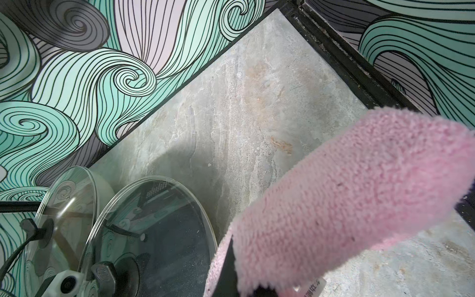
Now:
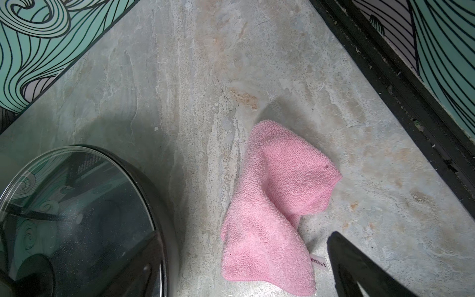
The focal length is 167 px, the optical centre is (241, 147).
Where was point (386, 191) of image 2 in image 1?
[415, 238]
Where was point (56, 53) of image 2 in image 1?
[142, 106]
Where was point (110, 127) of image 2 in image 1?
[175, 161]
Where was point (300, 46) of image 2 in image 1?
[328, 106]
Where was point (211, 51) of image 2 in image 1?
[255, 107]
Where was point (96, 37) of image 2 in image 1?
[169, 94]
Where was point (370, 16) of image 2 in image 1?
[391, 79]
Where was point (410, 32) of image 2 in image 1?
[428, 95]
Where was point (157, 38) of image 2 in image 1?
[214, 97]
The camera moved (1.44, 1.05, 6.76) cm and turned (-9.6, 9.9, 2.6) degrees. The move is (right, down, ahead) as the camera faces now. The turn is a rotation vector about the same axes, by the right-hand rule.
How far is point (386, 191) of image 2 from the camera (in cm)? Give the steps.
Same point in image 1: (415, 238)
Lens distortion: small, but non-square pixels can throw off triangulation
Depth by eye ≈ 20.4 cm
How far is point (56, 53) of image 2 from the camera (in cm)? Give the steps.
Same point in image 1: (142, 106)
Lens distortion: small, but non-square pixels can throw off triangulation
Depth by eye ≈ 38.9 cm
